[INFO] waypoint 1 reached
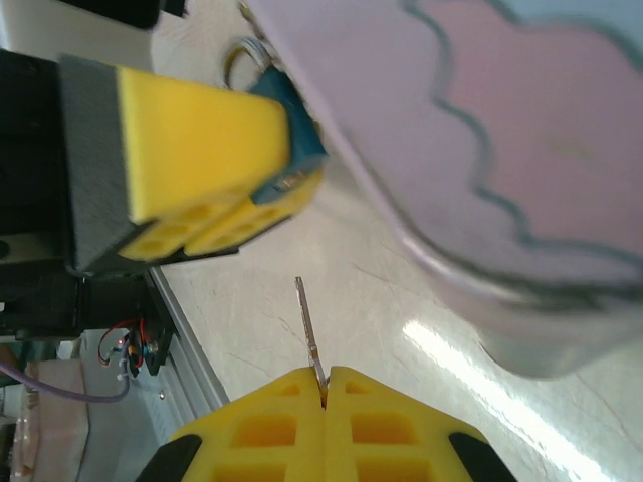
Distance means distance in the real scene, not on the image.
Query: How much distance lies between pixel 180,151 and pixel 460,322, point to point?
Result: Around 0.129 m.
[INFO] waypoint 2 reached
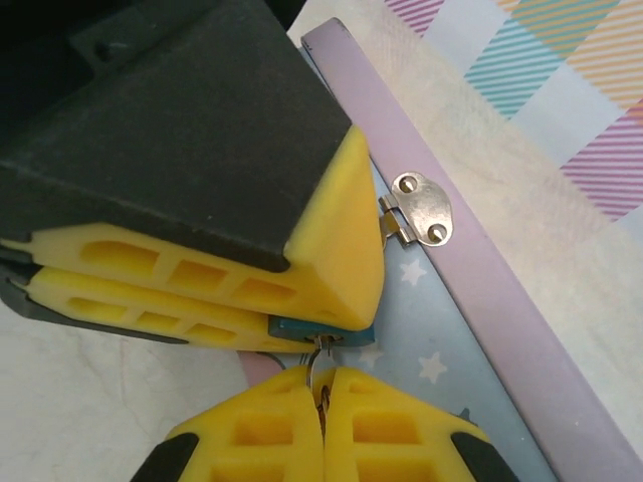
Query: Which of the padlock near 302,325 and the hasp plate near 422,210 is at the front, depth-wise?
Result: The padlock.
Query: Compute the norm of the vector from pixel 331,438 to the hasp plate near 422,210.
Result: Around 0.065 m.
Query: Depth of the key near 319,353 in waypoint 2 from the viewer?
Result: Around 0.094 m.
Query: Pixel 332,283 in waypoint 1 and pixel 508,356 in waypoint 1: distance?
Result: Around 0.104 m.
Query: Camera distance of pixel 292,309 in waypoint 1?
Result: Around 0.253 m.
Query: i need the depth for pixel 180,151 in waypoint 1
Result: Around 0.089 m.
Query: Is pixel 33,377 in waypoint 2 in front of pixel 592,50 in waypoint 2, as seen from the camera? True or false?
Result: True.
